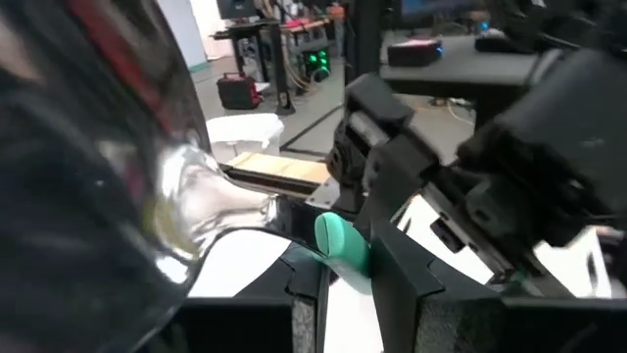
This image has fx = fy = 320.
What's the distance from my viewpoint to point (274, 41)?
Options: 3.59 metres | 7.63 metres | 34.55 metres | 16.24 metres
3.59 metres
How much more distant than point (475, 211) is point (211, 71)?
Options: 1.72 metres | 4.47 metres | 2.77 metres
4.47 metres
Using depth, how far is point (326, 100) from point (580, 286)?
Options: 6.88 metres | 3.76 metres
3.76 metres
Would you say point (373, 228) sits under 0.2 metres away from the camera?
Options: Yes | No
Yes
Which of point (580, 286) and point (326, 100) is at the front, depth-wise?
Options: point (580, 286) | point (326, 100)
point (580, 286)
distance from camera to point (234, 19)?
Options: 7.98 metres | 2.02 metres | 1.01 metres | 4.01 metres
4.01 metres
What's the length of the vector from point (234, 19) to point (475, 211)?
Options: 8.74 metres | 4.51 metres | 1.20 metres | 2.33 metres
4.51 metres
